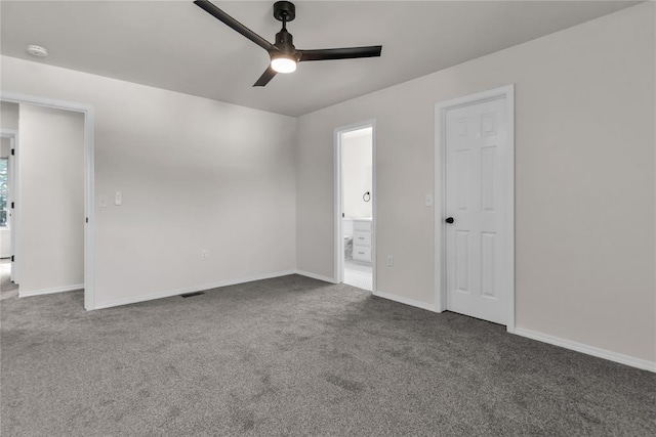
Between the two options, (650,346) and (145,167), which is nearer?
(650,346)

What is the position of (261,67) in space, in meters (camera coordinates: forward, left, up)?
(3.20, 0.64, 1.47)

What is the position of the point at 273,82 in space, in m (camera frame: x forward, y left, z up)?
(3.58, 0.59, 1.48)

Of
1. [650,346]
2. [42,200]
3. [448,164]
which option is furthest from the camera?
[42,200]

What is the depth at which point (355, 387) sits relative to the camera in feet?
6.56

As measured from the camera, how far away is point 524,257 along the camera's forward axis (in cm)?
278

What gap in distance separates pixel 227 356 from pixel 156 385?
494 mm

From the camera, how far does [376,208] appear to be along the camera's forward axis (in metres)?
3.96

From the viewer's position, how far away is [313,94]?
4008 mm

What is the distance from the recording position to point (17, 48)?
111 inches

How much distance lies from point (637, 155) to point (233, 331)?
3.31 meters

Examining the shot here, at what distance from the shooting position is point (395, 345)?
2586 mm

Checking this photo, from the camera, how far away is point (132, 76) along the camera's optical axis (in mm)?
3443

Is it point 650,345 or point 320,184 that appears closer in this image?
point 650,345

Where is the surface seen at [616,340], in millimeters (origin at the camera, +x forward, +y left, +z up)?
(2330, -2033, -860)

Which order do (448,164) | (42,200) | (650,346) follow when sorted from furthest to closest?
(42,200) → (448,164) → (650,346)

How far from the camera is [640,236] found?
223 cm

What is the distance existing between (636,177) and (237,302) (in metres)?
3.65

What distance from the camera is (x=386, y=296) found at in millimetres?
3871

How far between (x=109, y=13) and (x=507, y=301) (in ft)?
12.5

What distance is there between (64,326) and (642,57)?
5.00 metres

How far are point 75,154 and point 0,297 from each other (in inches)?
75.9

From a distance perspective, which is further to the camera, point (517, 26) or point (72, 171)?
point (72, 171)
